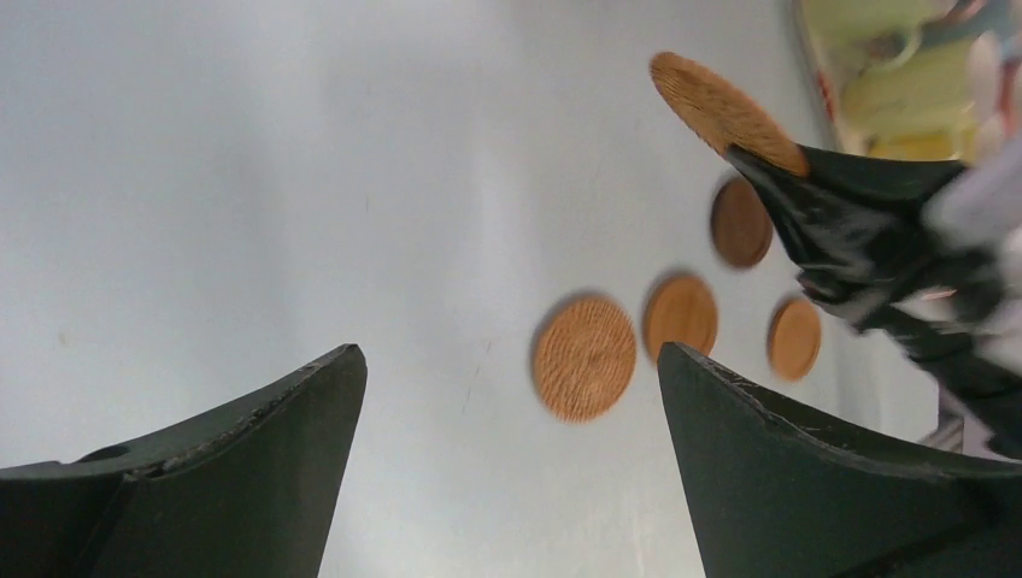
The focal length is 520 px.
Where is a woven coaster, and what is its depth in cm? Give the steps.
Location: (583, 361)
Edge pixels: (543, 400), (627, 316)
Size in pixels = √((627 - 543)² + (400 - 316)²) = 119 px
Real size ≈ 9.8 cm
Depth = focal length × real size / size in pixels = 520 × 9.8 / 119 = 42.8 cm
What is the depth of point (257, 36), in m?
0.274
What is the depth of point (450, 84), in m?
0.333
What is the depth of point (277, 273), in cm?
29.0
